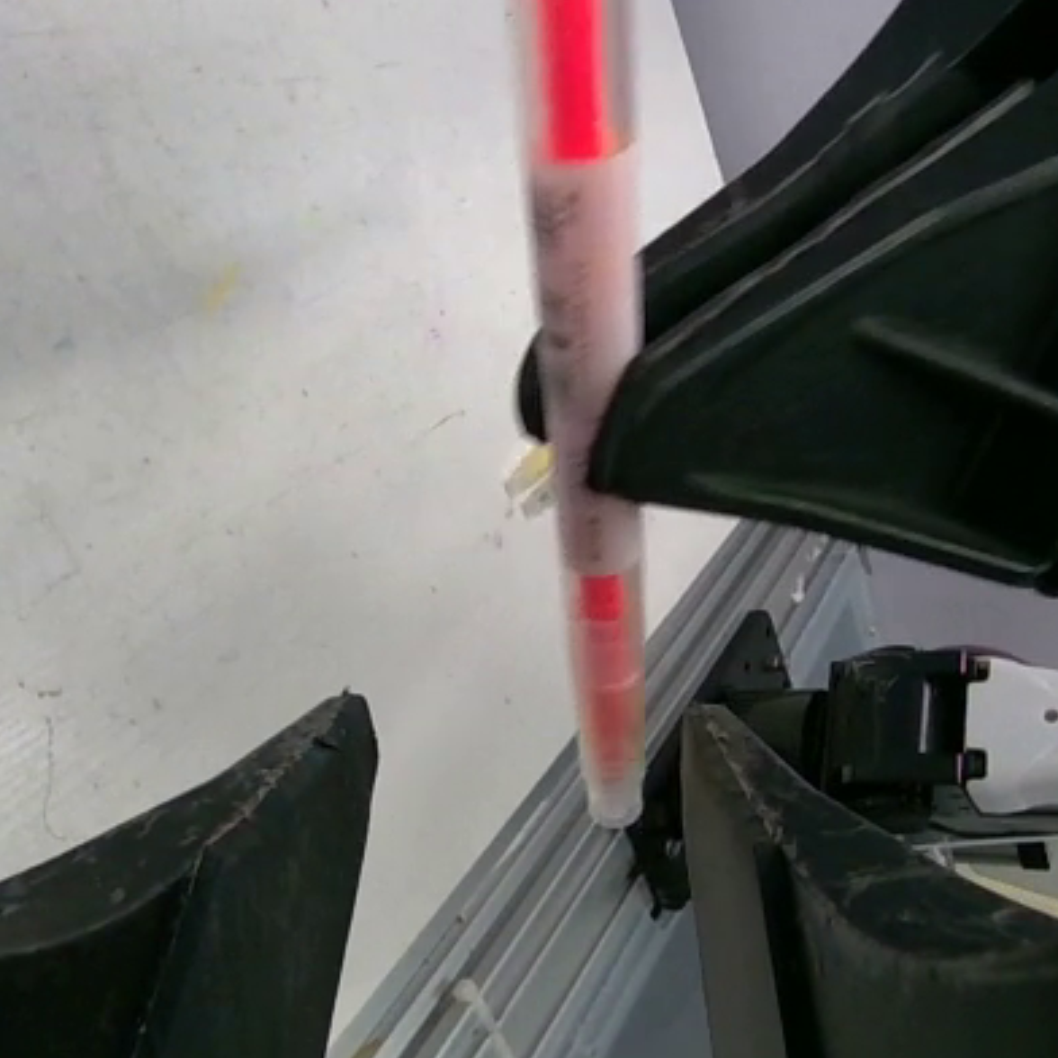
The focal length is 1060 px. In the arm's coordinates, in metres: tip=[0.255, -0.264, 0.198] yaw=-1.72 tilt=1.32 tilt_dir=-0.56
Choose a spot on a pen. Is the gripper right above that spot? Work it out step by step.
Pen: pixel (581, 354)
Where the gripper would land: (522, 725)
Error right in the picture ≈ -0.039 m, ignoring height (the point only appears right of the landing spot because of the viewpoint)
Error up in the picture ≈ 0.032 m
Picture right, in the arm's axes = (cos(yaw), sin(yaw)) = (cos(-1.72), sin(-1.72)) = (-0.149, -0.989)
Picture up, in the arm's axes = (-sin(yaw), cos(yaw)) = (0.989, -0.149)
Move = error right × picture right + error up × picture up = -0.039 × (-0.149, -0.989) + 0.032 × (0.989, -0.149) = (0.037, 0.034) m
Target = tip + move = (0.255, -0.264) + (0.037, 0.034) = (0.292, -0.230) m
Length of the move = √(0.037² + 0.034²) = 0.050 m
Lined up (within 0.02 m)? 0.050 ≥ 0.02, so no
